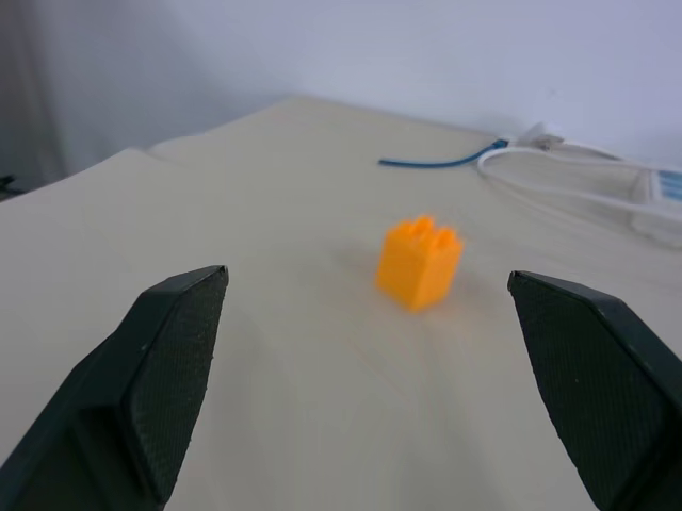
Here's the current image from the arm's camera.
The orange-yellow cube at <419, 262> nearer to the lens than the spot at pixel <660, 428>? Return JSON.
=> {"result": false}
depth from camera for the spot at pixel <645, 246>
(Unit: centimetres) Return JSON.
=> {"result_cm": 35.0}
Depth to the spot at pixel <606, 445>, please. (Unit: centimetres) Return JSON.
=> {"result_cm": 6.7}
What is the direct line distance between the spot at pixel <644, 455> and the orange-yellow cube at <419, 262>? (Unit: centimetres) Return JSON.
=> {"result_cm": 16.7}
